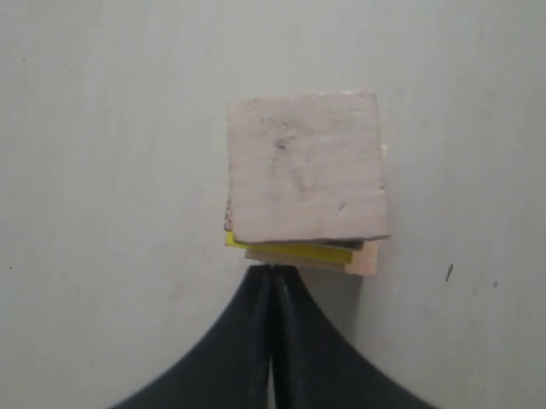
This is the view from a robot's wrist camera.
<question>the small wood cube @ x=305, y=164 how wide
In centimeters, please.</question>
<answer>4.0cm</answer>
